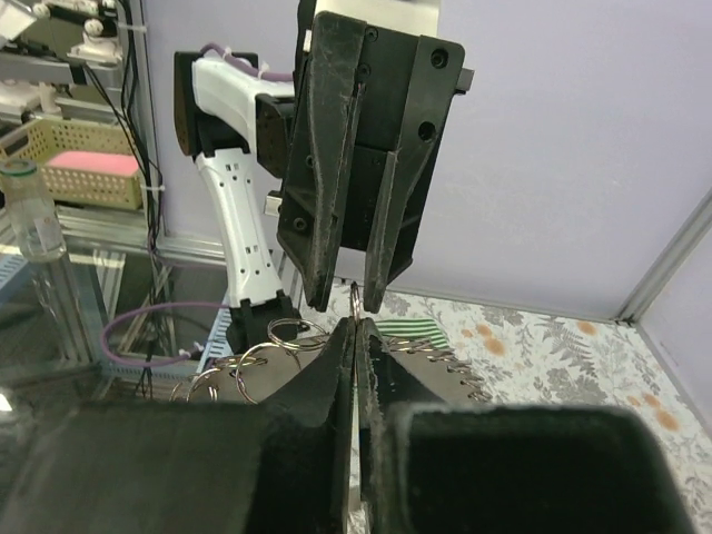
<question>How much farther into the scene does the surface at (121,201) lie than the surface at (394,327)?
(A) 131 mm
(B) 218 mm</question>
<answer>A</answer>
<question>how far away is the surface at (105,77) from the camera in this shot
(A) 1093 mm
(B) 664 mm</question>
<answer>B</answer>
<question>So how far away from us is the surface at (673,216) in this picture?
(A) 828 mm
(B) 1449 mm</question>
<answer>A</answer>
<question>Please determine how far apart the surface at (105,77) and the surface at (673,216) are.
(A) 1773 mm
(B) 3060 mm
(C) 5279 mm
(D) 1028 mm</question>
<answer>D</answer>
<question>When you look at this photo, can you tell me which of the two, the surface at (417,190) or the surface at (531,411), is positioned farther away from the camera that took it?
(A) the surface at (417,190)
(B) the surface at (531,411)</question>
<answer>A</answer>
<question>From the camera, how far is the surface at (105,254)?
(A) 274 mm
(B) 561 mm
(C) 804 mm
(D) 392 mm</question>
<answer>C</answer>
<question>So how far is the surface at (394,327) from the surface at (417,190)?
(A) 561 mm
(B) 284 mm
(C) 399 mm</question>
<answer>A</answer>
